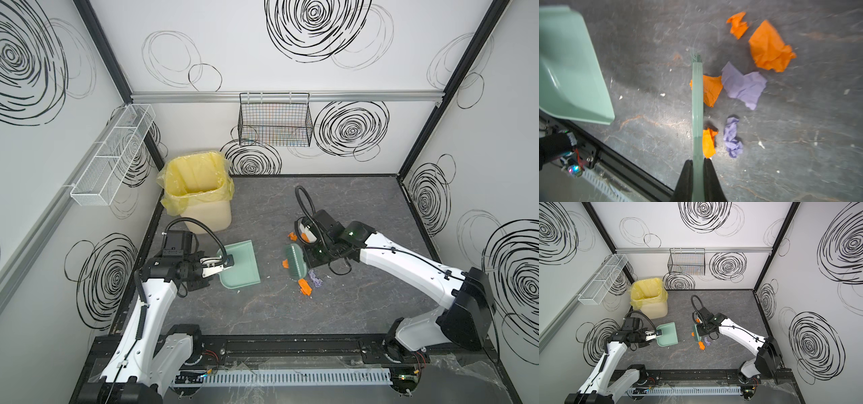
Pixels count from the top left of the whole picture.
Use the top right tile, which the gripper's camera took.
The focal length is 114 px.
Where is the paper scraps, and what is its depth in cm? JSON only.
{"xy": [770, 47], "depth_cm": 17.9}
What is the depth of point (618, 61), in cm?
27.6
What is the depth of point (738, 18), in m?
0.192
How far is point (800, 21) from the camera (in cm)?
18.5
